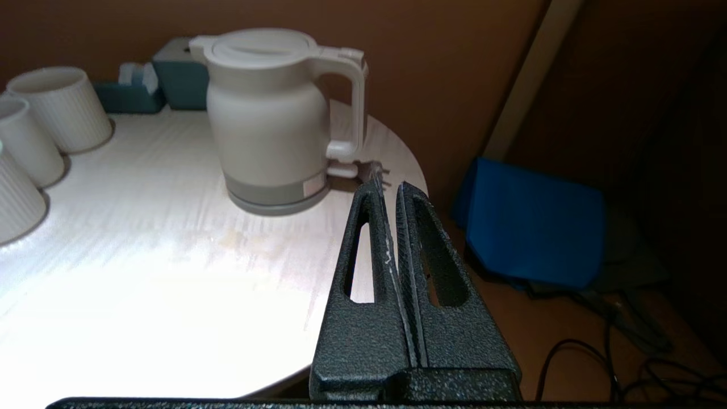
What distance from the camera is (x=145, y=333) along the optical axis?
0.32 m

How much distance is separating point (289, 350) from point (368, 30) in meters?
0.56

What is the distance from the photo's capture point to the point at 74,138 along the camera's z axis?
51.1 centimetres

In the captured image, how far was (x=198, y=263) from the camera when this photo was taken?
0.36 m

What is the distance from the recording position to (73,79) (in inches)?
20.31

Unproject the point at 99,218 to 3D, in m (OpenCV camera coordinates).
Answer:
(-0.295, 0.015, 0.405)

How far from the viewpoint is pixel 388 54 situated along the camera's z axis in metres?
0.68

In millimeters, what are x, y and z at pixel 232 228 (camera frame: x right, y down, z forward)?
(-142, 24, 392)

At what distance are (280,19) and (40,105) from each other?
1.238 ft

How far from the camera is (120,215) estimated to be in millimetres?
408

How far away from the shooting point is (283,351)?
31.0cm

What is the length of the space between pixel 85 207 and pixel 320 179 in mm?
273

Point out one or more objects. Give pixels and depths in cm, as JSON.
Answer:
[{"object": "white kettle", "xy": [272, 113], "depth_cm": 34.4}]

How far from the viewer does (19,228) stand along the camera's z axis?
1.303ft

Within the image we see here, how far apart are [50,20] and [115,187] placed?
410 millimetres

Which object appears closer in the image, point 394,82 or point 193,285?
point 193,285

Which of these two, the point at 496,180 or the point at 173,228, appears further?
the point at 496,180

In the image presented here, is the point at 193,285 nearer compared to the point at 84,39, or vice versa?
the point at 193,285
